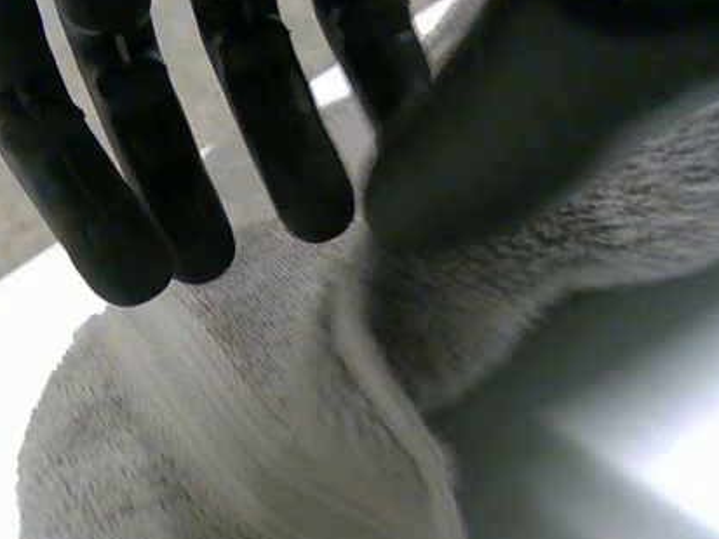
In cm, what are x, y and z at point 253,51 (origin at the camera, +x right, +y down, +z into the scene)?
(-2.3, -4.8, 14.9)

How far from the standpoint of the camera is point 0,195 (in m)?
0.616

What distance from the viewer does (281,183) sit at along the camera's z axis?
0.147 meters

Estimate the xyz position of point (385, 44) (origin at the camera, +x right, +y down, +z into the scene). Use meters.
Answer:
(0.006, -0.050, 0.153)

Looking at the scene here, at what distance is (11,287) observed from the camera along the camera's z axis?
1.899 feet

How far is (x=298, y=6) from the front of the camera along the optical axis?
696mm

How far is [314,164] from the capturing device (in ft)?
0.480

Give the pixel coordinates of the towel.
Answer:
(248, 529)

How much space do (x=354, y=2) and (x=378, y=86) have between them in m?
0.019

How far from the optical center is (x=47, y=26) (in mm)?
604

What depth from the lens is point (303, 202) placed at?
0.146 metres

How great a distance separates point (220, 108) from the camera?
68.5 cm
